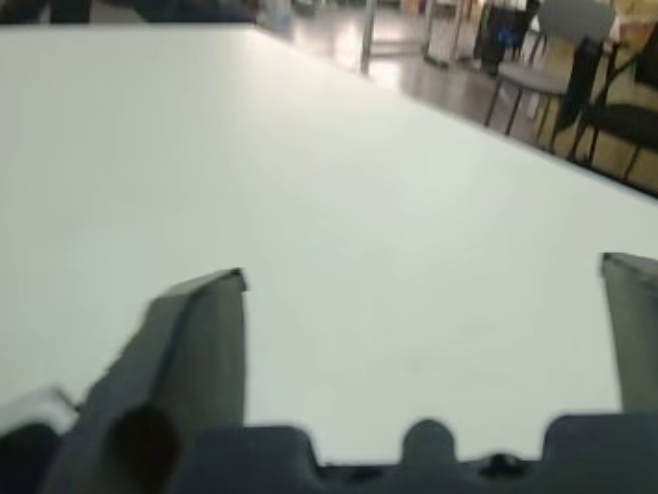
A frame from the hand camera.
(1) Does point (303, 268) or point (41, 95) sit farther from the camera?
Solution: From the camera's viewpoint, the farther of point (303, 268) and point (41, 95) is point (41, 95).
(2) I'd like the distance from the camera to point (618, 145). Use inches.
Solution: Point (618, 145) appears at a camera distance of 77.2 inches.
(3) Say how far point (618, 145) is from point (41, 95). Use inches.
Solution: The distance of point (618, 145) from point (41, 95) is about 76.4 inches.
